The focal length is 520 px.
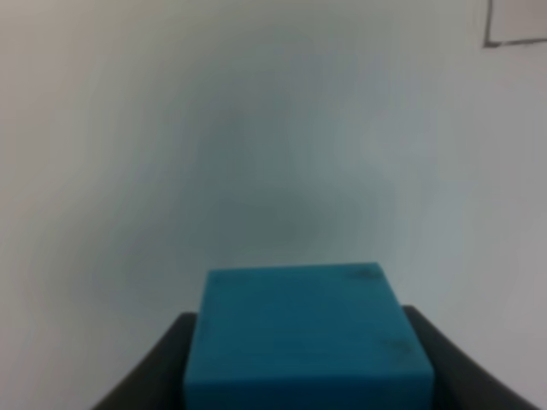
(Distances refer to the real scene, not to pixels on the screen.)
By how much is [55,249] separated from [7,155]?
0.046 meters

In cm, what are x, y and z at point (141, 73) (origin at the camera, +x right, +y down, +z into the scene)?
(-5.4, -5.4, 21.3)

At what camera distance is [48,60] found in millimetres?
200

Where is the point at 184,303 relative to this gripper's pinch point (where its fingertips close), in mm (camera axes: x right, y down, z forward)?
(-48, 20, 142)

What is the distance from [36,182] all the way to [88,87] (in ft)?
0.148

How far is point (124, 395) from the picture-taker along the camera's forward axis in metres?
0.086

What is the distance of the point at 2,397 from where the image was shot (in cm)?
24.8

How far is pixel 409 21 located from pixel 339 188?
0.279 ft

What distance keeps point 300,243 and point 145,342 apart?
0.175m

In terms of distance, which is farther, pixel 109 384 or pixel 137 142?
pixel 137 142

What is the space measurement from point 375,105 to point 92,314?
169 mm

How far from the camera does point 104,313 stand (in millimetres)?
250

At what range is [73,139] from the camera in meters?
0.214

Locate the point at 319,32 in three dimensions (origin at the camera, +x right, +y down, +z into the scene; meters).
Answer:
(0.019, -0.076, 0.231)

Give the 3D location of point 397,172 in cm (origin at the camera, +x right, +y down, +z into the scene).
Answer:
(6.4, -1.7, 27.5)

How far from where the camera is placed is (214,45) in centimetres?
21.8

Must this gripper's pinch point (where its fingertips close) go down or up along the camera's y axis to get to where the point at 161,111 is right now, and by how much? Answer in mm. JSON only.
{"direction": "up", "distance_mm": 70}

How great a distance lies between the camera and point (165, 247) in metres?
0.247

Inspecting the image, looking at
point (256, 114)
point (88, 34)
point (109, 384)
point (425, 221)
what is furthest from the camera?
point (425, 221)

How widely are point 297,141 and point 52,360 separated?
15.6cm

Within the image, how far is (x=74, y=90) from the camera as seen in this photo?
0.207 m

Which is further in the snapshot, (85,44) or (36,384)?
(36,384)

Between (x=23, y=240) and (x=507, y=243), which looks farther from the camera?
(x=507, y=243)

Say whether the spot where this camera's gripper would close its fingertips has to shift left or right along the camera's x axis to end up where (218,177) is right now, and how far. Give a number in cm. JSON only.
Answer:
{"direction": "left", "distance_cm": 2.9}

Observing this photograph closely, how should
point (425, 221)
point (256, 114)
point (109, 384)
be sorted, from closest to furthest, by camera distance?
point (109, 384)
point (256, 114)
point (425, 221)

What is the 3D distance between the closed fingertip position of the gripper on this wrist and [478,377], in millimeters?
43

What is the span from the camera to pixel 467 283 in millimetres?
324
